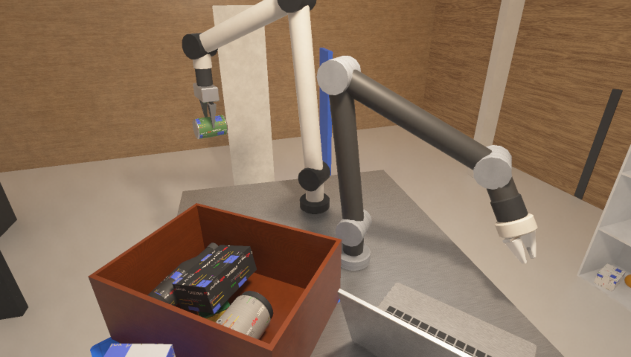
Is the box at <214, 278> more than 2 m from where the picture was taken? Answer: Nope
What's the camera depth reading for the spot at pixel <283, 295>? Answer: Roughly 0.842 m
How far away does the spot at pixel <225, 239> sit from the point where this was shot? Answer: Roughly 0.906 m
The can at <207, 128> and the spot at pixel <221, 318>: which of them is farther from the lens? Answer: The can at <207, 128>
Estimate the distance from the camera to the spot at pixel <309, 39>. Answer: Roughly 0.982 m
